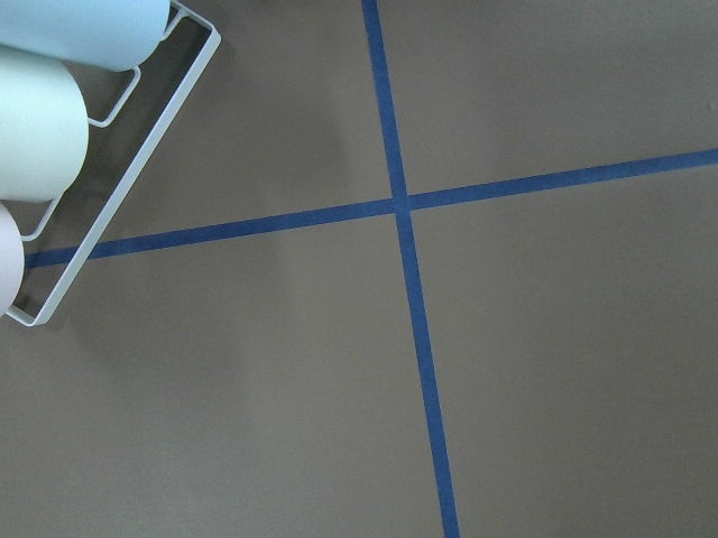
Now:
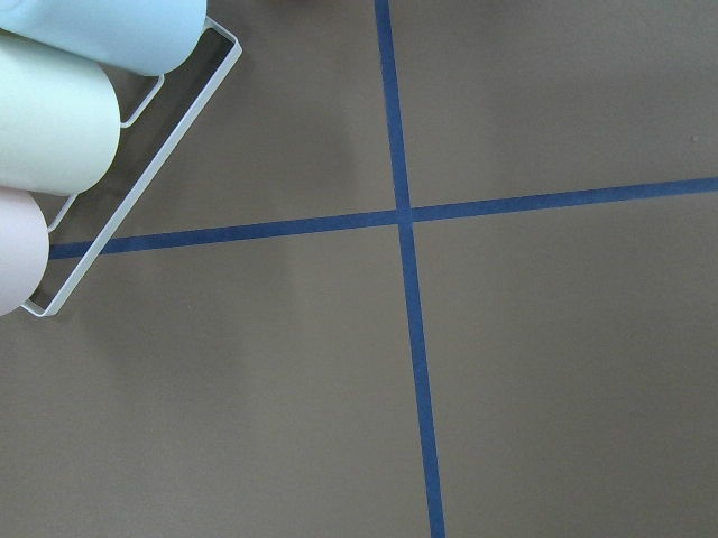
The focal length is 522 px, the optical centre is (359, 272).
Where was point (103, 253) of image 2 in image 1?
[91, 258]
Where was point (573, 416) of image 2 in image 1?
[589, 407]
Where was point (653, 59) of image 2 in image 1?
[663, 21]
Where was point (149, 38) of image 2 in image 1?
[112, 30]
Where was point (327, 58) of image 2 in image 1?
[311, 41]
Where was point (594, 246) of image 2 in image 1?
[605, 226]
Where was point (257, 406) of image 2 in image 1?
[257, 409]
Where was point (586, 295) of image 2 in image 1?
[598, 279]
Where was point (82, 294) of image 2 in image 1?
[72, 301]
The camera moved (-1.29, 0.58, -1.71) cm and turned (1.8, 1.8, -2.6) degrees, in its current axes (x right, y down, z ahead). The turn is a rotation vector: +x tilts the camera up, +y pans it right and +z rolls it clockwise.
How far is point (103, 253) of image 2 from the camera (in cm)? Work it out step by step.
In image 1: (91, 258)
Lens distortion: small
Without the rotation = (91, 258) rotated by (-1.8, -1.8, 2.6) degrees = (71, 262)
Parallax in x = 71 - 103 = -32 px
Pixels from centre = 71 - 359 = -288 px
Depth = (focal length * move right - pixels from centre * move ahead) / parallax = (522 * (-1.29) - (-288) * (-1.71)) / (-32) = (-673.38 - 492.48) / (-32) = -1165.86 / (-32) = 36.4 cm
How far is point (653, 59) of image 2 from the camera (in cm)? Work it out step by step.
In image 1: (663, 21)
Lens distortion: small
Without the rotation = (663, 21) rotated by (-1.8, -1.8, 2.6) degrees = (648, 58)
Parallax in x = 648 - 653 = -5 px, too small to triangulate
Estimated depth: about 36.0 cm
